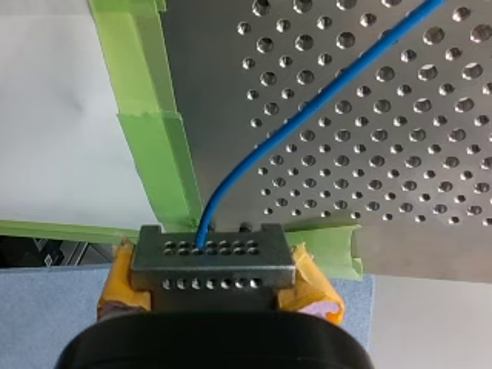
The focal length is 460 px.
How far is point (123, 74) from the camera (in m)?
0.28
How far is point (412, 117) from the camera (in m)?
0.26
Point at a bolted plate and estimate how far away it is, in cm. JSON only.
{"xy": [403, 163], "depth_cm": 28.0}
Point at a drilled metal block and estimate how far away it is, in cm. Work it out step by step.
Location: (243, 262)
Edges: (134, 259), (289, 257)
Size in pixels = sqrt((289 - 134)^2 + (259 - 257)^2) = 155 px
True size: about 4.0 cm
Distance = focal length * true size / size in pixels = 460 * 4.0 / 155 = 11.9 cm
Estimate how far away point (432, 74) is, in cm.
23.7
